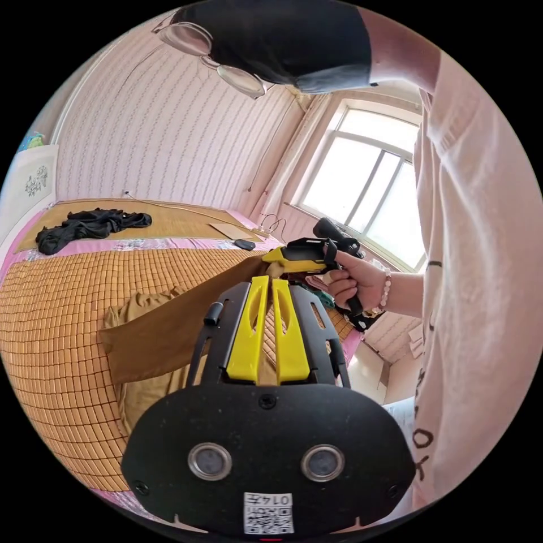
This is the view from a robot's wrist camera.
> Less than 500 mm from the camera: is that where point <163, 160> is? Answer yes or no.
No
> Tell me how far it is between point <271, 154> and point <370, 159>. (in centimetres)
137.4 cm
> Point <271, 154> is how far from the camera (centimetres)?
190.5 cm
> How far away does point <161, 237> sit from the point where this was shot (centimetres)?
81.9 cm
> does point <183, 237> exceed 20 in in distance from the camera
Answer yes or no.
Yes
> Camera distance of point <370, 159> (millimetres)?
1475 mm
